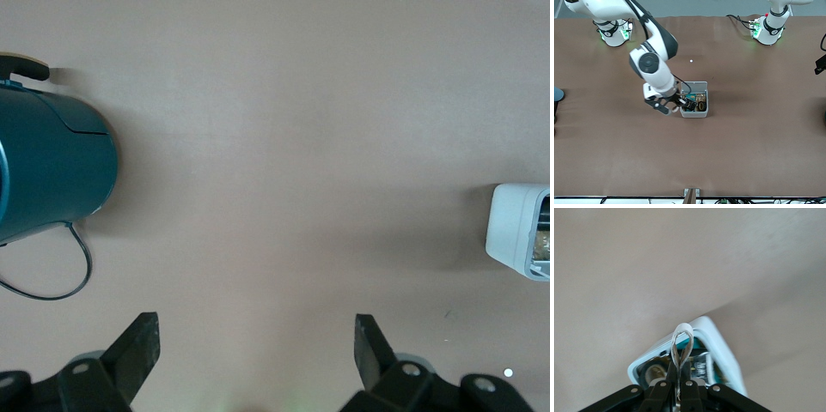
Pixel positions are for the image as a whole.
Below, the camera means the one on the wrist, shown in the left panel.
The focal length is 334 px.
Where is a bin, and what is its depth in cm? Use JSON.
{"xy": [516, 228], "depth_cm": 54.4}
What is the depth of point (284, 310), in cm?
66.1
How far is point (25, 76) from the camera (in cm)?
54.0
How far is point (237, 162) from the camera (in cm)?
61.3
